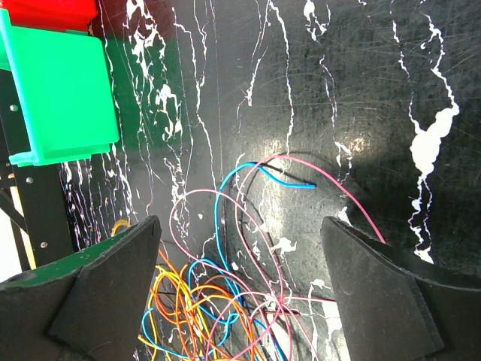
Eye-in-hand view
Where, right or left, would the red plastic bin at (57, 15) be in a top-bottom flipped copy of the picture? left
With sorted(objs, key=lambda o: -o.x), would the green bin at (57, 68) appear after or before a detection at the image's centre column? after
